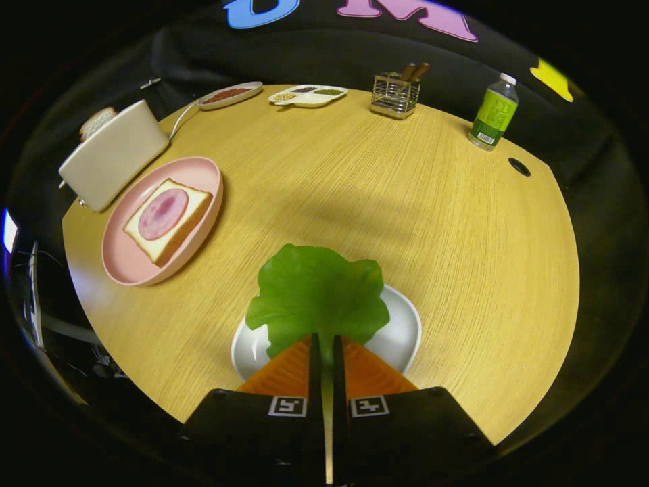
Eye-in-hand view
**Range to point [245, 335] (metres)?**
About 0.160m

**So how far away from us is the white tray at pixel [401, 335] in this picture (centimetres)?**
About 15.9cm

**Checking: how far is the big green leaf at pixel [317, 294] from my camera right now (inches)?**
About 6.3in

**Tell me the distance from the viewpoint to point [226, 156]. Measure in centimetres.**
About 31.4cm

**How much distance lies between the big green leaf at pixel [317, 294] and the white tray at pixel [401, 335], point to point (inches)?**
About 3.2in

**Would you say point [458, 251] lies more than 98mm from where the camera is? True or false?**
True

